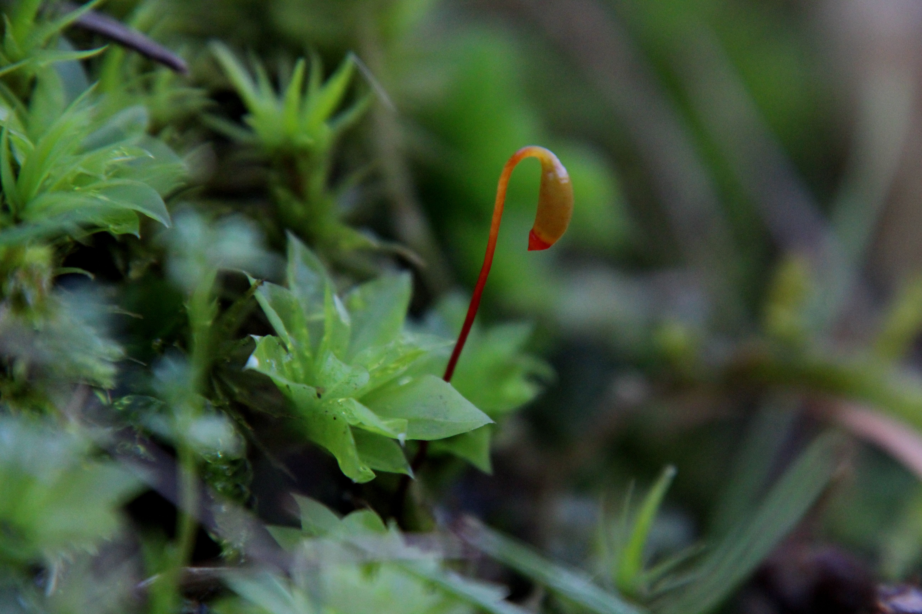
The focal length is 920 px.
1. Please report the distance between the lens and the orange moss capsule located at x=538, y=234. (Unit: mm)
The depth of the orange moss capsule located at x=538, y=234 is 39 mm.
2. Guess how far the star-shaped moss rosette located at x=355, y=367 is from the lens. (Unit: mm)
The distance from the camera to the star-shaped moss rosette located at x=355, y=367 is 36 mm.
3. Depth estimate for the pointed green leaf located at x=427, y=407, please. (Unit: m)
The camera is separated from the pointed green leaf located at x=427, y=407 by 0.037 m.
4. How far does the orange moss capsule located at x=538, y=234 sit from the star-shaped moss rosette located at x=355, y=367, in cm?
As the crow flies, the star-shaped moss rosette located at x=355, y=367 to the orange moss capsule located at x=538, y=234 is 1.0 cm.
